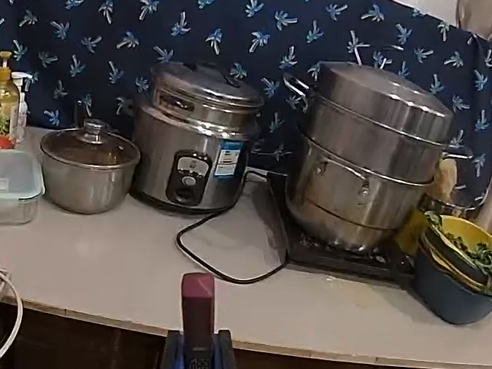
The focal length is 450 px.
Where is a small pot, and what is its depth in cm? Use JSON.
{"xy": [88, 162], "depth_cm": 76.2}
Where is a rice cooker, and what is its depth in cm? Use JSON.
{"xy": [194, 147], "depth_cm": 80.3}
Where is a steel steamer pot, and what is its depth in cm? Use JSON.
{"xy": [369, 154], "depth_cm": 72.1}
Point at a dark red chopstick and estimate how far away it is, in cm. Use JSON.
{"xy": [198, 329], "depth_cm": 10.7}
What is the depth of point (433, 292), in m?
0.782
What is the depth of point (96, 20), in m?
0.955
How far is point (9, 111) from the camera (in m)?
0.869
